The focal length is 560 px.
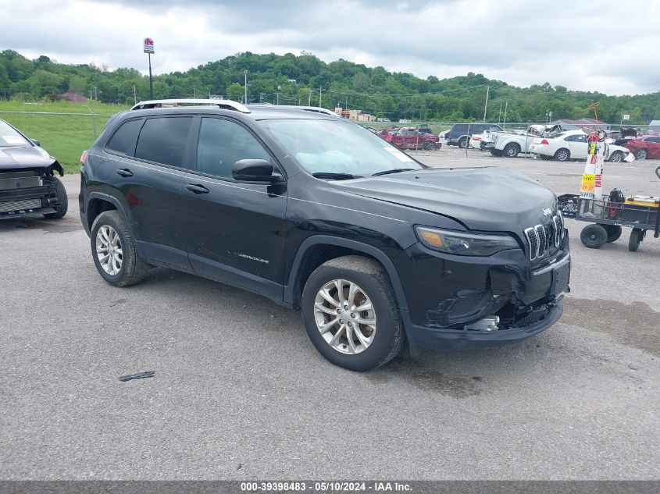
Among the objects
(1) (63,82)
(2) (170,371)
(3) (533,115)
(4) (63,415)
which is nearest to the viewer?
(4) (63,415)

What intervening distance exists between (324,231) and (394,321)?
787mm

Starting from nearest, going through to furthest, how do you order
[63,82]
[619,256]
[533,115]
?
[619,256] < [63,82] < [533,115]

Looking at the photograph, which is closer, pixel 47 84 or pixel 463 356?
pixel 463 356

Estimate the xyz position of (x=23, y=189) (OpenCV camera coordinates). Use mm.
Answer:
(-4693, -886, 8547)

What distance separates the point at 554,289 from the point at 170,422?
262cm

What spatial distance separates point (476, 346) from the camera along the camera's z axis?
346 cm

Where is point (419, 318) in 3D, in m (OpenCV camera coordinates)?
(0.56, 0.45, 3.49)

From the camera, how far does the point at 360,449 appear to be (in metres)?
2.96

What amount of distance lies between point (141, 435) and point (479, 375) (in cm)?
222

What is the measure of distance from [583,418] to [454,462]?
38.1 inches

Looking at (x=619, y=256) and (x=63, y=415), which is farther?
(x=619, y=256)

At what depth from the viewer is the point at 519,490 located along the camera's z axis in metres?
2.66

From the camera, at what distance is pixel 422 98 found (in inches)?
3041

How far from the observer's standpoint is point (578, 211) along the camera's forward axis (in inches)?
311

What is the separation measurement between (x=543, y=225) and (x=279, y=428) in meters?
2.19

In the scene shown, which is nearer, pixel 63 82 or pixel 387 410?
pixel 387 410

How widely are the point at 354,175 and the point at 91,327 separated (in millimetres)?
2509

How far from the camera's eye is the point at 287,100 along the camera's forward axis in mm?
38531

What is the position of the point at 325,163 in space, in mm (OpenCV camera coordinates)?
(-36, -649, 4332)

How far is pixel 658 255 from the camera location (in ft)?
24.6

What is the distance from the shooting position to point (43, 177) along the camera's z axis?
888 cm

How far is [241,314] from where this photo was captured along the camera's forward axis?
4.98 metres
